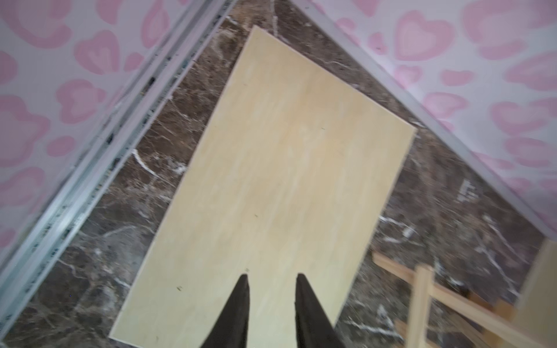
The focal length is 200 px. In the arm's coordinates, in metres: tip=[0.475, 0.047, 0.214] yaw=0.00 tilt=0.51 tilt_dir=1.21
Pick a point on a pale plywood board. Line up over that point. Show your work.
Pale plywood board: at (283, 192)
Where the gripper would land: (247, 211)
Gap right in the picture ≈ 0.053 m
Gap up in the picture ≈ 0.024 m
Picture right, in the arm's axes = (cos(yaw), sin(yaw)) = (cos(0.00), sin(0.00)) = (1.000, 0.000)
Picture up, in the arm's axes = (-sin(yaw), cos(yaw)) = (0.000, 1.000)
Move = gap right × picture right + gap up × picture up = 0.053 × (1.000, 0.000) + 0.024 × (0.000, 1.000) = (0.053, 0.024) m
Goal = tip + move = (0.475, 0.047) + (0.053, 0.024) = (0.528, 0.071) m
Distance to move = √(0.053² + 0.024²) = 0.058 m
Lined up before the move (within 0.02 m)? 0.058 ≥ 0.02, so no
